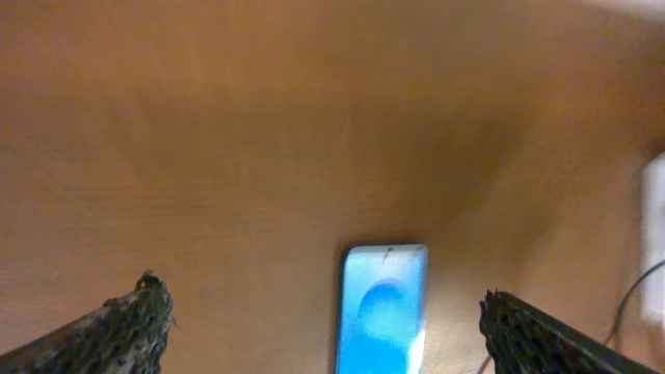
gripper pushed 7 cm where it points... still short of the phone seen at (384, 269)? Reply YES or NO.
YES
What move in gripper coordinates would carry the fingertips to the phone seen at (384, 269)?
right: 4.0 cm; down: 9.8 cm; forward: 13.5 cm
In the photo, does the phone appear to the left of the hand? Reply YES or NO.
NO
